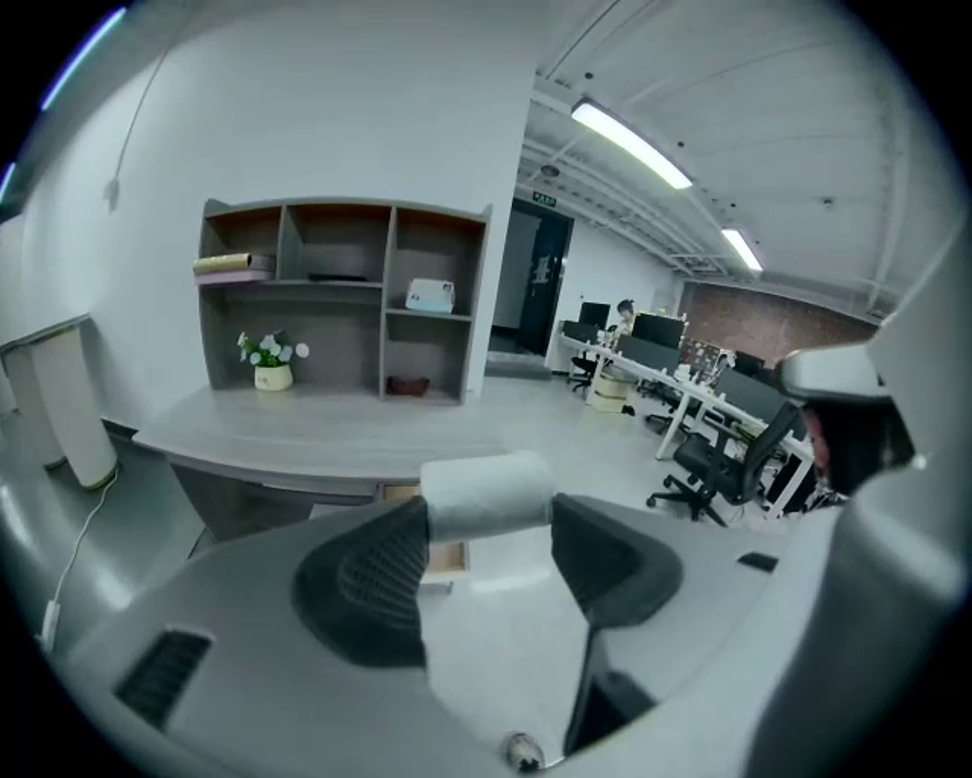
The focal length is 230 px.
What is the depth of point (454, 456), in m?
0.49
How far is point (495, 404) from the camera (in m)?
2.51
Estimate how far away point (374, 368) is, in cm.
73.0
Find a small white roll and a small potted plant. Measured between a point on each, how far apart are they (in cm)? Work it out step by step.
Small white roll: pixel (486, 494), depth ≈ 8.6 cm
Small potted plant: pixel (274, 363), depth ≈ 55.1 cm
Difference across the image ≈ 66.0 cm
Depth difference = 55.1 - 8.6 = 46.5 cm
Distance = √(difference across the image² + depth difference²) = √(66.0² + 46.5²) = 80.7 cm
